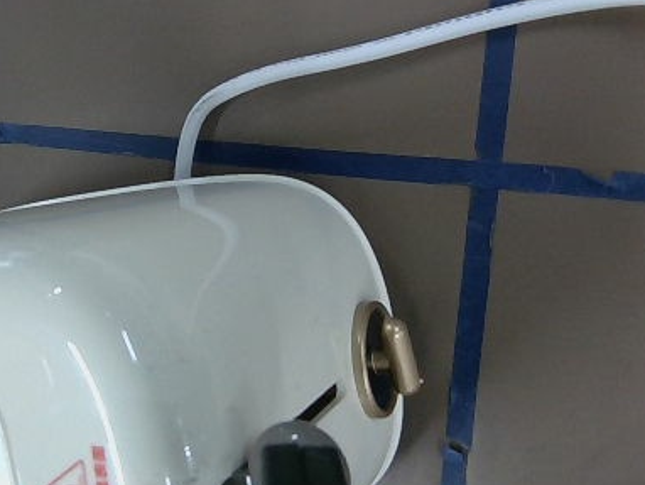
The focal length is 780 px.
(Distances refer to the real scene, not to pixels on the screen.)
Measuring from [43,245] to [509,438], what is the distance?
0.191 m

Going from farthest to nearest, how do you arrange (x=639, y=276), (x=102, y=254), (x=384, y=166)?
(x=384, y=166) → (x=639, y=276) → (x=102, y=254)

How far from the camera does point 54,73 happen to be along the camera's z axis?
345 millimetres

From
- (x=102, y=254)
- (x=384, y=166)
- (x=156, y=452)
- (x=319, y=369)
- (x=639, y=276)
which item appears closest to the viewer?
(x=156, y=452)

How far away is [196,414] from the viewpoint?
0.170 meters

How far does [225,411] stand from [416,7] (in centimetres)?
17.5

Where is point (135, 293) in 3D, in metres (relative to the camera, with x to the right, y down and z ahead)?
(-0.043, 0.012, 0.179)

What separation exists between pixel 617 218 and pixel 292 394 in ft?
0.443

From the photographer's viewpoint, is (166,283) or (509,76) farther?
(509,76)

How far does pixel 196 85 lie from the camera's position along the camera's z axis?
321 mm

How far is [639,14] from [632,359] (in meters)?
0.115

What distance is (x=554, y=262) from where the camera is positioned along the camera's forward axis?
284 millimetres

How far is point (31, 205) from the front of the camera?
0.332 m

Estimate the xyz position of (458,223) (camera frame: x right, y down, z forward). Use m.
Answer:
(0.049, -0.007, 0.293)

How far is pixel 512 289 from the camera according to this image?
29.1 centimetres

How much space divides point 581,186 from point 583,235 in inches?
0.66

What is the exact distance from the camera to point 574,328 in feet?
0.935

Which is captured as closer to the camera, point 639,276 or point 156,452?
point 156,452

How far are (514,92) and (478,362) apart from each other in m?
0.099

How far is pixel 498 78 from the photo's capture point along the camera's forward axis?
0.281m

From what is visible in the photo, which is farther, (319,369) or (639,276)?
(639,276)

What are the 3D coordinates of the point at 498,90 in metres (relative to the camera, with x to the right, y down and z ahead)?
(0.062, -0.054, 0.282)

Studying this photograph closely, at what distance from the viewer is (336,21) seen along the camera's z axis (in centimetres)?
29.8
